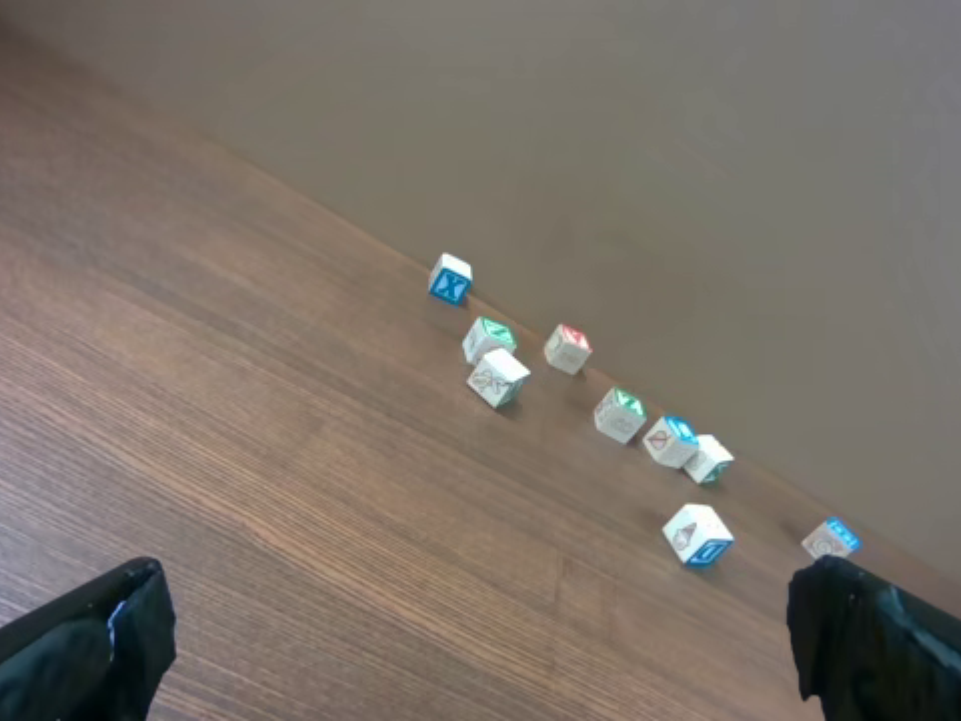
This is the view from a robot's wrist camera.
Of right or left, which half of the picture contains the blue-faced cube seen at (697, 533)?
right
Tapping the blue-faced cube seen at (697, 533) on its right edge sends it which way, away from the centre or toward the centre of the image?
toward the centre
